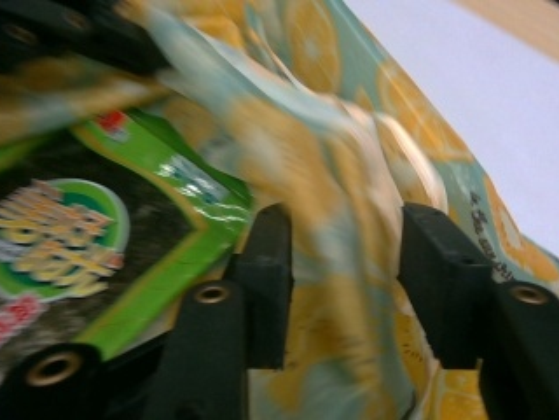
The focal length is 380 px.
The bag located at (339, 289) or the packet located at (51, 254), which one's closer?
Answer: bag
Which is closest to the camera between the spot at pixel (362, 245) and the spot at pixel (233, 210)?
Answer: spot at pixel (362, 245)
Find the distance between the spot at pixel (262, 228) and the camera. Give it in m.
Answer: 0.089
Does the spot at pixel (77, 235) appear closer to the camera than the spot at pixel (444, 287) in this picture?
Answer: Nope.
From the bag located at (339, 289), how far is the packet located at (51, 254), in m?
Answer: 0.113
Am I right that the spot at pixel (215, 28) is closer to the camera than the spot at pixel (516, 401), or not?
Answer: Nope.
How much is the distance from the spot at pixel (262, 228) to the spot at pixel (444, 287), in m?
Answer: 0.041
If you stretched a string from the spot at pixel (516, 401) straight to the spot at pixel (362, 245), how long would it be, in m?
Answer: 0.048
